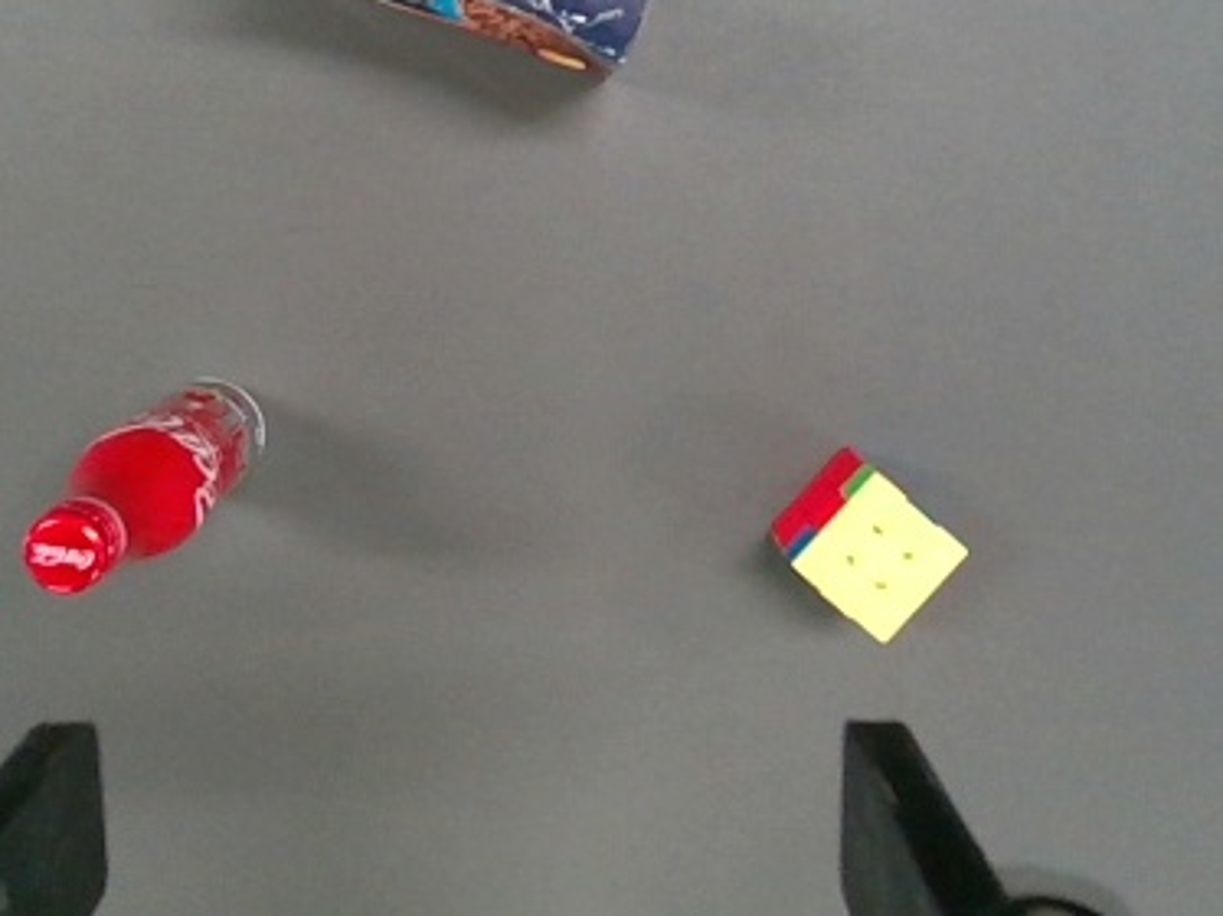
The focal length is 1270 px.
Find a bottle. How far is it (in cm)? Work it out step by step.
Location: (148, 482)
Endpoints: (95, 440), (188, 533)
Apparent size = √((188 − 95)² + (533 − 440)²) = 132 px
Real size ≈ 5.0 cm
Depth = focal length × real size ÷ apparent size = 1270 × 5.0 ÷ 132 = 48.1 cm
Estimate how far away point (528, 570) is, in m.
0.610
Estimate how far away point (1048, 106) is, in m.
0.594
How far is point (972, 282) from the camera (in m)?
0.602
